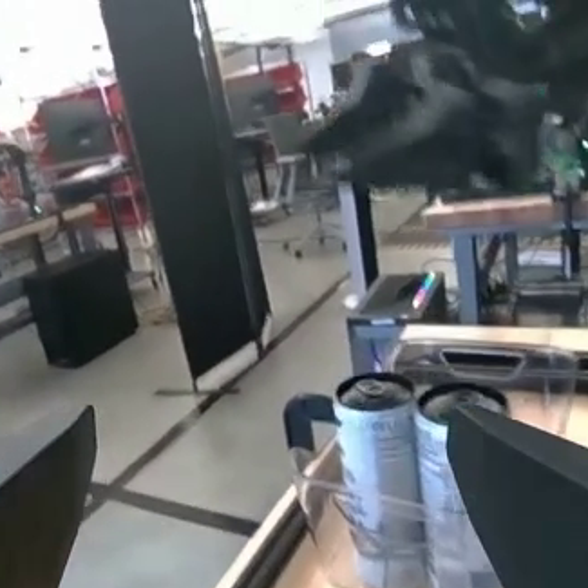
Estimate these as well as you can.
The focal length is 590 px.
the can at (377, 395) horizontal side vs hand: right
the can at (377, 395) forward distance from tips along the gripper's pointing direction: 26 centimetres
